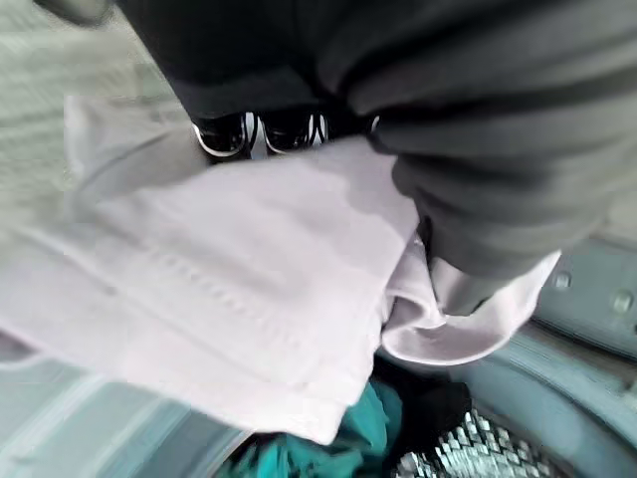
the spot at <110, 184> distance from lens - 12.4 centimetres.
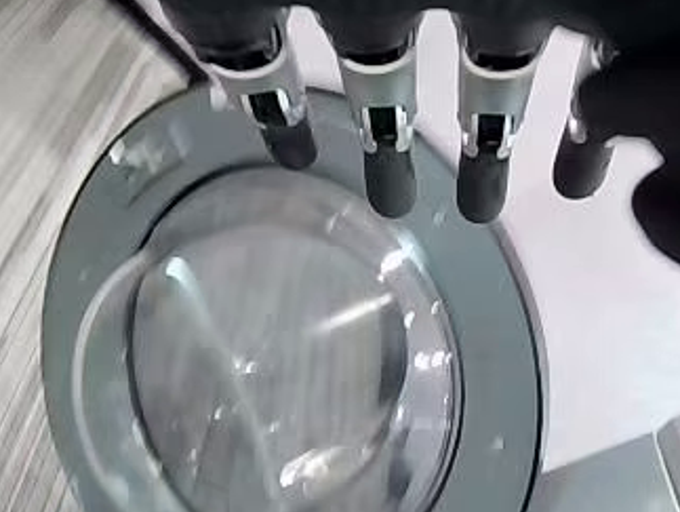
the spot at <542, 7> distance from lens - 6.5 centimetres.
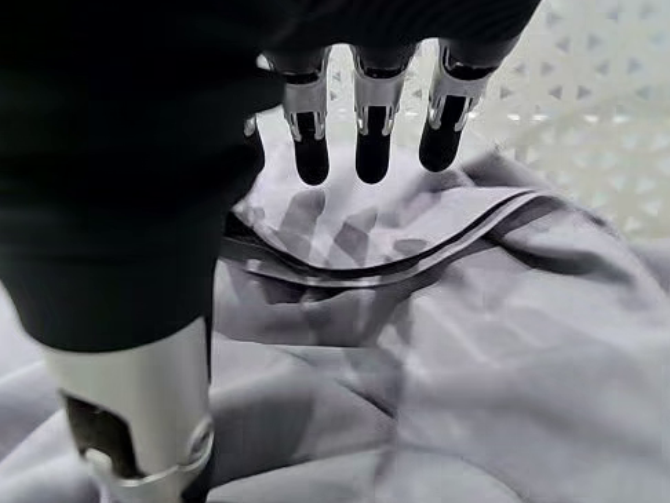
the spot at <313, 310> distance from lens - 18.0 centimetres.
